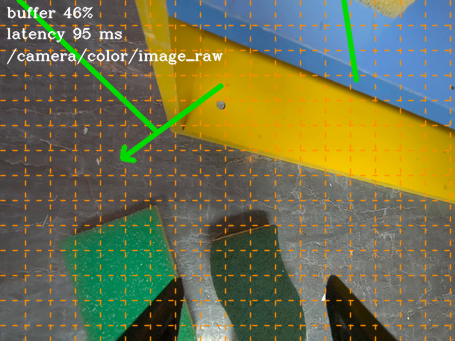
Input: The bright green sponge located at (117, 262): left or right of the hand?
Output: Left
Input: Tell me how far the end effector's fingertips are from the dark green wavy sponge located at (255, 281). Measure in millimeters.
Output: 95 millimeters
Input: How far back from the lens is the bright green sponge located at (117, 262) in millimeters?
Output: 158 millimeters
